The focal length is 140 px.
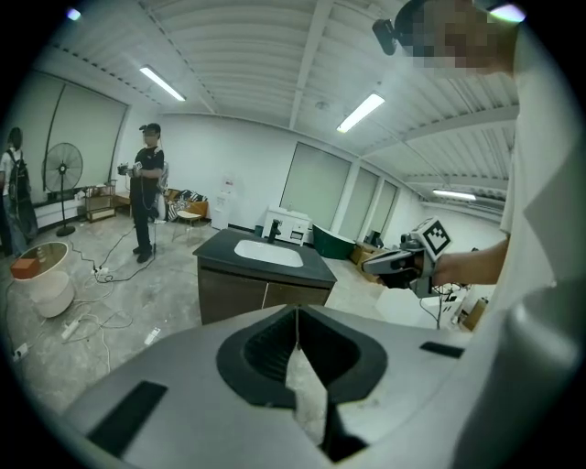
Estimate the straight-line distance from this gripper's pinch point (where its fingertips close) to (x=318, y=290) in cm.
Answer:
75.3

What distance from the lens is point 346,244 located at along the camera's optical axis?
3379 mm

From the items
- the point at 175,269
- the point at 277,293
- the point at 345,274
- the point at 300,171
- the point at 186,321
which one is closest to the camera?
the point at 277,293

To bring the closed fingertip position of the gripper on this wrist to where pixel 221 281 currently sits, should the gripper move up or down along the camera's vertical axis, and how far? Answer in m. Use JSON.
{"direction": "down", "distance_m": 0.198}

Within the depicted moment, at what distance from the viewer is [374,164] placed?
320.3 centimetres

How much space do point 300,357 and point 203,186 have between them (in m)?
3.949

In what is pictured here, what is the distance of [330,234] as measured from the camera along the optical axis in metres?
3.387

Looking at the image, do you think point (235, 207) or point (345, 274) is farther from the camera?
point (235, 207)

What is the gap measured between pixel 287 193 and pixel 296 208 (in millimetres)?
451

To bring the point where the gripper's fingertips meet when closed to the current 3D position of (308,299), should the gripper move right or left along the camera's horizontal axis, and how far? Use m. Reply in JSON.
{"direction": "right", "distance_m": 0.069}

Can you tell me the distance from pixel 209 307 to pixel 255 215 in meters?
2.940

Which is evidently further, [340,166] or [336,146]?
[340,166]

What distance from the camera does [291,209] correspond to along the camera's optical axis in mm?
3572

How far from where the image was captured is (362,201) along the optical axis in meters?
3.741

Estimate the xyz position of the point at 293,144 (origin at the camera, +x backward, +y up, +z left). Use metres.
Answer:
(-3.064, 2.265, 0.054)

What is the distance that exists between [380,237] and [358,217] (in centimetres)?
115.0

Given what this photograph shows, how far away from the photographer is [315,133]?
283.7 centimetres

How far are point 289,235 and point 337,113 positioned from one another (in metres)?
2.722

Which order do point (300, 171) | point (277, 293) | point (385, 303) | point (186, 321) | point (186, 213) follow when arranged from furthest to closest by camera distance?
1. point (300, 171)
2. point (186, 213)
3. point (385, 303)
4. point (186, 321)
5. point (277, 293)

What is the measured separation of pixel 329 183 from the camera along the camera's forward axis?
3.499 meters

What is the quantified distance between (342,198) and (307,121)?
210.5 cm

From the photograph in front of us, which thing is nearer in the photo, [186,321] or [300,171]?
[186,321]

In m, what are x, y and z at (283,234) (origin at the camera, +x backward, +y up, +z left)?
(-3.181, 0.031, 0.284)

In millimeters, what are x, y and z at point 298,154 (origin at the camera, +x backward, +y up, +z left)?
(-3172, 2036, -60)

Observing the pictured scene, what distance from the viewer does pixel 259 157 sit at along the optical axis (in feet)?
10.022

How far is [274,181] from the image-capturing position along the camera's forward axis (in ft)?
10.759

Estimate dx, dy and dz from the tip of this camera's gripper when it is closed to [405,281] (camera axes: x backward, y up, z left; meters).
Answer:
(-0.143, -0.050, -0.236)
